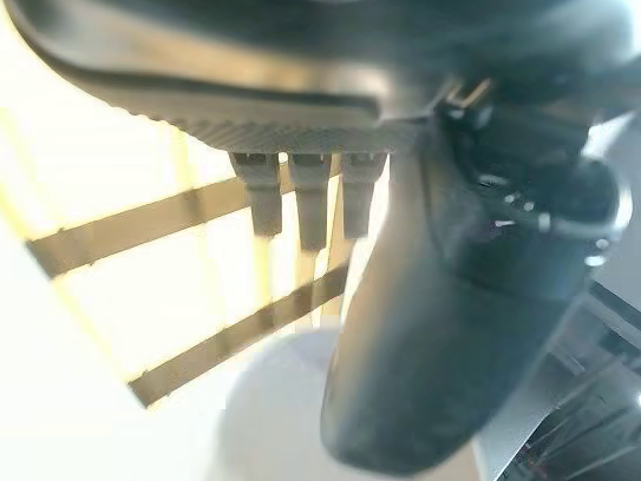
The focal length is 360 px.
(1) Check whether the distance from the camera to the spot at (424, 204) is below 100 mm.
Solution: Yep
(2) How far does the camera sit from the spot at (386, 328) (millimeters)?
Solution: Approx. 74 mm
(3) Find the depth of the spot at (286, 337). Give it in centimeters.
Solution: Approx. 25.4 cm
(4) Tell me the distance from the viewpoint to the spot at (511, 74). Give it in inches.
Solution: Approx. 1.8 in
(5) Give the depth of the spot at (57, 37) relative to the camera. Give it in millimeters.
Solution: Approx. 39 mm
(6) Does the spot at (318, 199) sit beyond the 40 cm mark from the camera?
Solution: Nope
